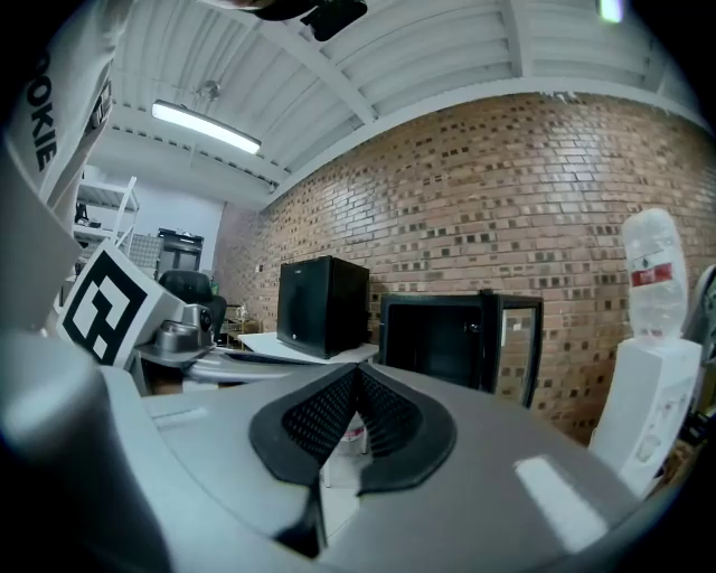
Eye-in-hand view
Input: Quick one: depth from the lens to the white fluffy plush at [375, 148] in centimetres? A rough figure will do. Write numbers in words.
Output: Not in frame
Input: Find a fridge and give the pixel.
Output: [442, 337]
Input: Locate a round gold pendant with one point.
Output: Not found
